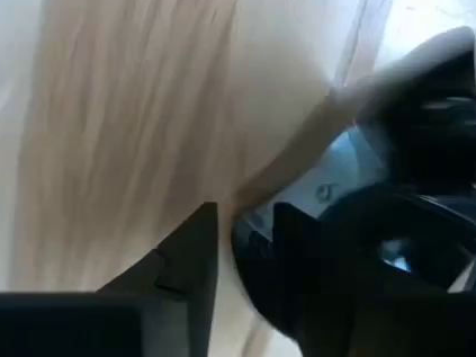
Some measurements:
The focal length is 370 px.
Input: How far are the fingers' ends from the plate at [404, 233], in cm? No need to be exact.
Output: Roughly 7 cm.
